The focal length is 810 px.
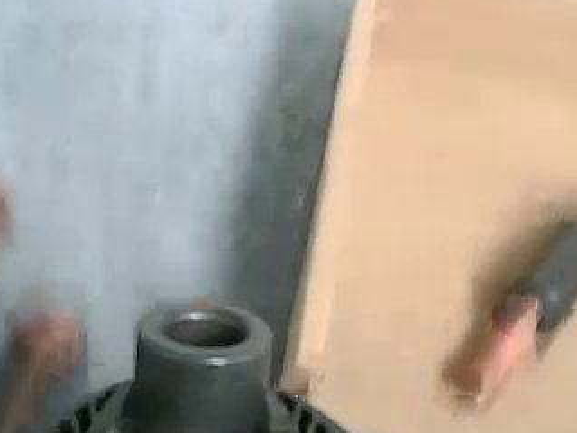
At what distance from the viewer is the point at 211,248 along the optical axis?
8.92 inches

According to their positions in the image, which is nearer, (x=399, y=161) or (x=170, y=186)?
(x=170, y=186)

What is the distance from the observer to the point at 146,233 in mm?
226

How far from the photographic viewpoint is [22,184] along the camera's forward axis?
228 mm

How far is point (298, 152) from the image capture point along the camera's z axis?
0.839ft

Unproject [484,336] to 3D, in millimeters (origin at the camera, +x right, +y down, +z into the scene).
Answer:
(53, 32, 222)

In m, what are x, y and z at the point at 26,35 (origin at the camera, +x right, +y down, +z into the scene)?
(-0.086, -0.060, 0.266)

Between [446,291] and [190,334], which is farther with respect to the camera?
[446,291]

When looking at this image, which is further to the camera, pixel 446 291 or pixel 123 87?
pixel 123 87

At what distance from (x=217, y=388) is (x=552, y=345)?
145mm

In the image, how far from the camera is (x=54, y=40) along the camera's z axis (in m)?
0.267

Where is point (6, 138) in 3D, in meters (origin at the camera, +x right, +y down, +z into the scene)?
(-0.084, -0.023, 0.238)

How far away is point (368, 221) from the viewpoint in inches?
9.54

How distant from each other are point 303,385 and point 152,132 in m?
0.114

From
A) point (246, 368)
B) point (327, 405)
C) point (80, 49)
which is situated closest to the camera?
point (246, 368)

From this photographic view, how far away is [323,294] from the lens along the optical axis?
0.568ft

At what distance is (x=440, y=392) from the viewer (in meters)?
0.210

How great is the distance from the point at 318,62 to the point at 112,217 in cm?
9.8

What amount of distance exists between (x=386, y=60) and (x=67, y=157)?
117 millimetres

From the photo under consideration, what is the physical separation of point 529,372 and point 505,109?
0.333 ft

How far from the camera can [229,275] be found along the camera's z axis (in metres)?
0.222

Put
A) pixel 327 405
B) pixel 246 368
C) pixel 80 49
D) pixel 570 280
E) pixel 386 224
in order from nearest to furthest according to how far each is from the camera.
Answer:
1. pixel 246 368
2. pixel 327 405
3. pixel 570 280
4. pixel 386 224
5. pixel 80 49

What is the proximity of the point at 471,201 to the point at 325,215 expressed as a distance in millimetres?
84
